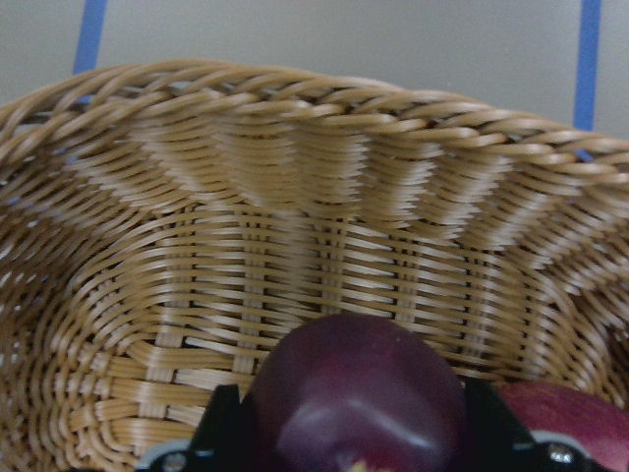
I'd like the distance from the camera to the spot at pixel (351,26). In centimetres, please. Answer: 21.8
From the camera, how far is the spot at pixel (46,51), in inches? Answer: 8.3
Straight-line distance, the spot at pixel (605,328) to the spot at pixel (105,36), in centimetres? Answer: 26.2
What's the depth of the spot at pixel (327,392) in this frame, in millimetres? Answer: 126
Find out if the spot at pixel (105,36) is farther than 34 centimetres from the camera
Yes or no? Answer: No
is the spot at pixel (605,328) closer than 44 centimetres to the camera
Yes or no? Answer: Yes
